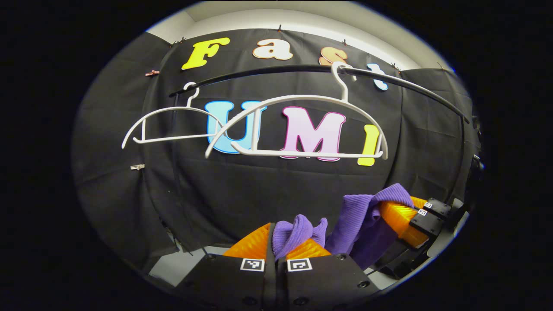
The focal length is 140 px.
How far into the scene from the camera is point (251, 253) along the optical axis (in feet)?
0.25

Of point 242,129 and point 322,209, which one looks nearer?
point 242,129

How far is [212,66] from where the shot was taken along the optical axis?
0.57 m

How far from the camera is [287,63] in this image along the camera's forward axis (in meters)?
0.62

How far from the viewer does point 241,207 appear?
76.1 cm

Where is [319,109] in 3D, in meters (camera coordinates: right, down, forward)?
(0.234, -0.286, 0.667)

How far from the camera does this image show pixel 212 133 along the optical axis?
2.164ft

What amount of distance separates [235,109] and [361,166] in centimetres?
83.0

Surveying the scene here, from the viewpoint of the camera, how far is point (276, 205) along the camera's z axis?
30.27 inches

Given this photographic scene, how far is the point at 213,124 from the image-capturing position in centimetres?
65.0

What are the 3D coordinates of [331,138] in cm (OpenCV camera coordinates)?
(29.8, -11.3, 69.5)

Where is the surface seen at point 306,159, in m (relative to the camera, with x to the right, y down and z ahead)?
(0.162, 0.013, 0.713)

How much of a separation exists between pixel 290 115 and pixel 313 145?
210 millimetres

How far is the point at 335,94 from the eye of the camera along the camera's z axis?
2.189ft

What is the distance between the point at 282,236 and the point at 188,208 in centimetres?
92.4

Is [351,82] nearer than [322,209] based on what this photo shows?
Yes

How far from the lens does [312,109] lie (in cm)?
66.4

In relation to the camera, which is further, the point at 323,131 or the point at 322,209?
the point at 322,209

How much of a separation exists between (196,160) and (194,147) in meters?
0.08

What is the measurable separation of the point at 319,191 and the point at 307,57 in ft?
3.08

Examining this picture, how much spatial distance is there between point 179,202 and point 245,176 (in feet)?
1.78
